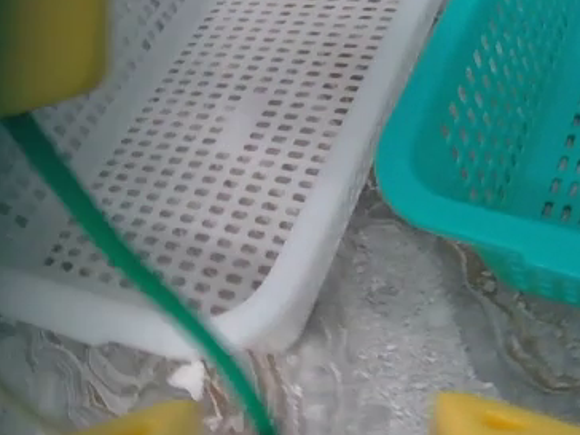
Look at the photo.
Operator: How far is point x=284, y=284 from me, looking through this camera? No need to be exact.
Robot: 0.21 meters
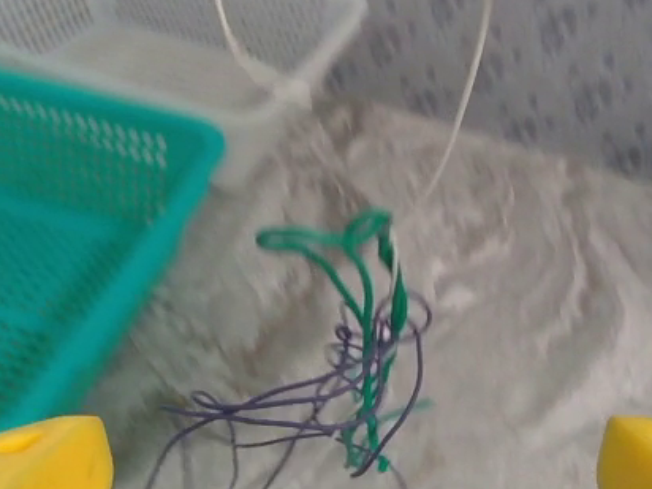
Operator: How far is point x=18, y=353 from me, looking through this camera? No need to be exact.
Robot: 0.41 meters
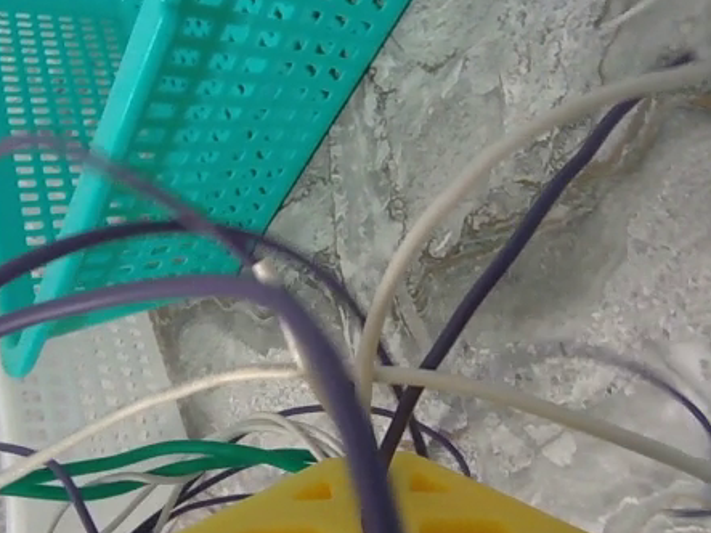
Operator: How far is point x=199, y=142 from me, looking through this camera? No need to be exact.
Robot: 0.22 meters
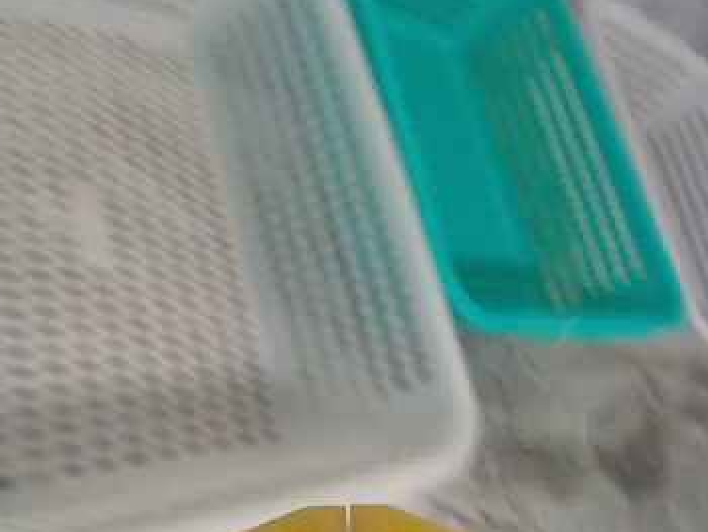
Operator: How far is point x=545, y=199 from me, looking through this camera? No need to be exact.
Robot: 0.66 meters
